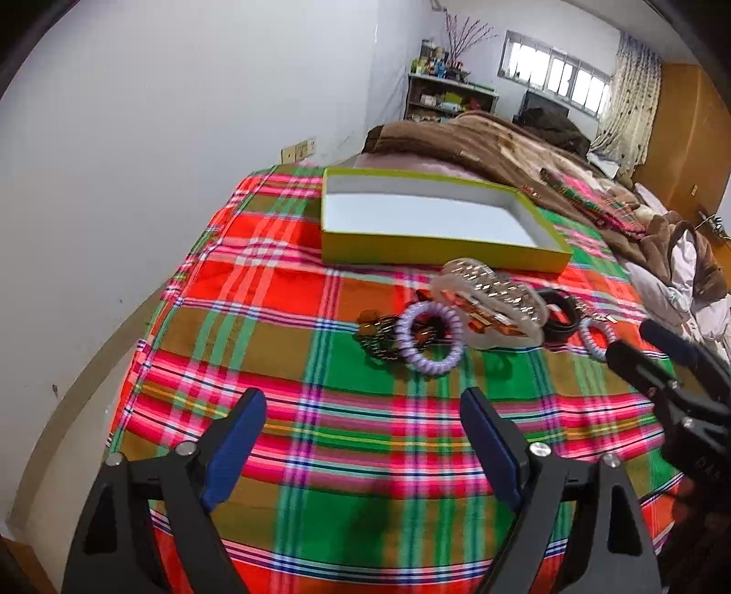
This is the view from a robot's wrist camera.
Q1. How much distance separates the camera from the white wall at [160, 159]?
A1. 22 in

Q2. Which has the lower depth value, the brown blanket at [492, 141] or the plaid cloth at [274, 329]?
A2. The plaid cloth

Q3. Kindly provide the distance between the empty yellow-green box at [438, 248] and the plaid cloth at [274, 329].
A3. 6 in

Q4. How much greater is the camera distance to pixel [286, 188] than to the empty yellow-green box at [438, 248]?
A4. 4 in

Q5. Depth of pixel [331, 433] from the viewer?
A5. 6 in

